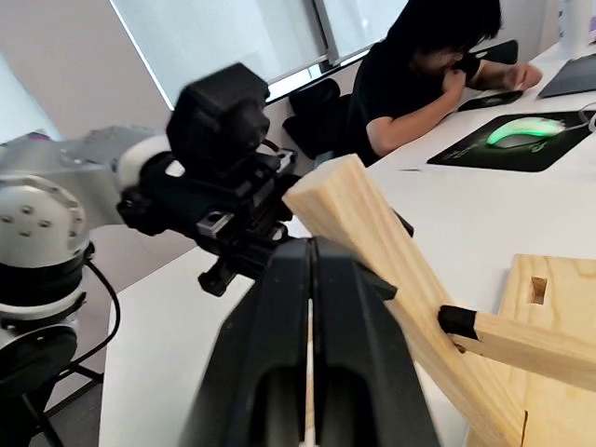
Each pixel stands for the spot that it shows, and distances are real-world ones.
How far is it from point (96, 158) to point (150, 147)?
42 mm

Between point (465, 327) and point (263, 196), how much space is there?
0.146 meters

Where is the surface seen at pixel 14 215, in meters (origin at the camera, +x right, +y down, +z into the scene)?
(-0.202, -0.015, 0.196)

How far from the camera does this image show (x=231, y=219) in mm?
189

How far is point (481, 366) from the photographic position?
0.155 meters

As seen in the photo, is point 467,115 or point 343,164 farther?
point 467,115

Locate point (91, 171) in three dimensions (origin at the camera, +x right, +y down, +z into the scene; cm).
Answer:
(-15.9, -4.9, 21.3)

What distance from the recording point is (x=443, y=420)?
22.8 cm

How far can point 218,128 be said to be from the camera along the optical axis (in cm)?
16.8

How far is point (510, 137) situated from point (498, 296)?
0.440 metres

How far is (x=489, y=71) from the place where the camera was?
90.3 centimetres

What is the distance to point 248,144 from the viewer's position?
187 millimetres

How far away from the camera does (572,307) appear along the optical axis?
0.239m

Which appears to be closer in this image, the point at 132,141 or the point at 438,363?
the point at 438,363

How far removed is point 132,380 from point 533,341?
0.481 meters

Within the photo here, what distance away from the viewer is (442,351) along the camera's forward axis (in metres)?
0.134

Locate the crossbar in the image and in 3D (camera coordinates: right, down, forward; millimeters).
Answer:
(531, 344), at (92, 43, 114)

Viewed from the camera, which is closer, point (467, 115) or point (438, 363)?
point (438, 363)
